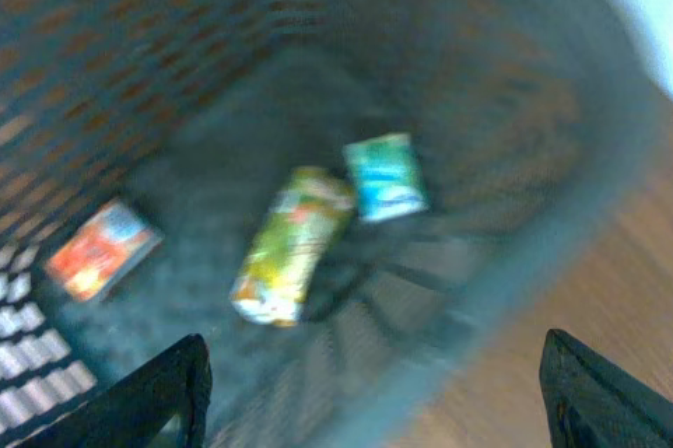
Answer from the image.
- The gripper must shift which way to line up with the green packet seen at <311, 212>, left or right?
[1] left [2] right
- 1
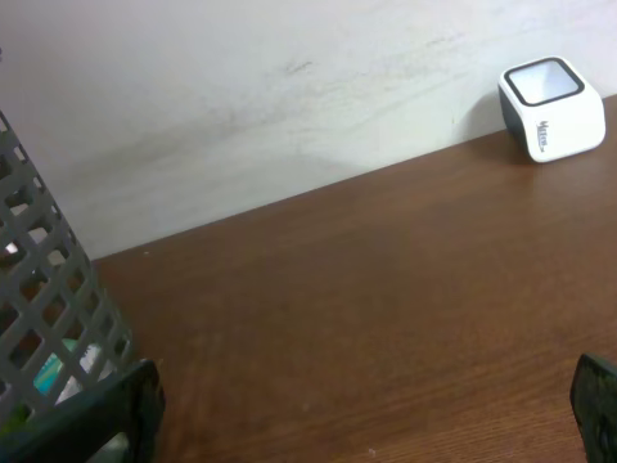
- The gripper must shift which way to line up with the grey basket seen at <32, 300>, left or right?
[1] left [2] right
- 1
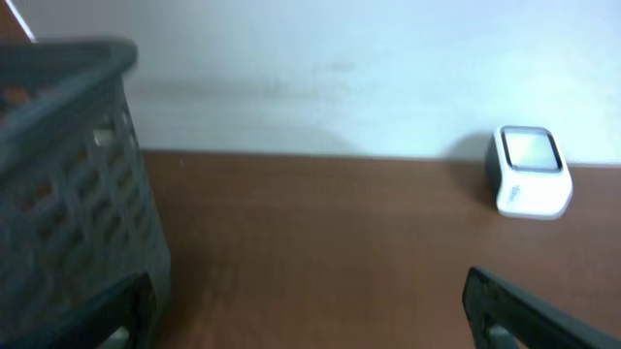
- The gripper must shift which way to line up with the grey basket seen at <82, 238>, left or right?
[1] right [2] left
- 2
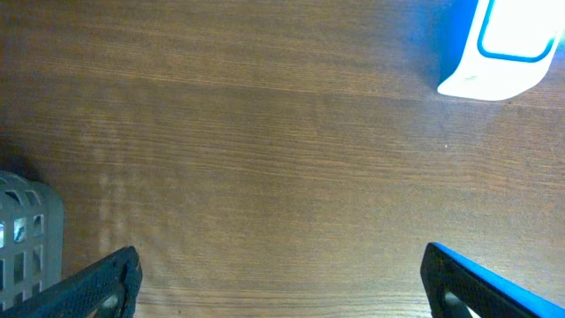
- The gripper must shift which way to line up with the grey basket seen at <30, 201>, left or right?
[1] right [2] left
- 2
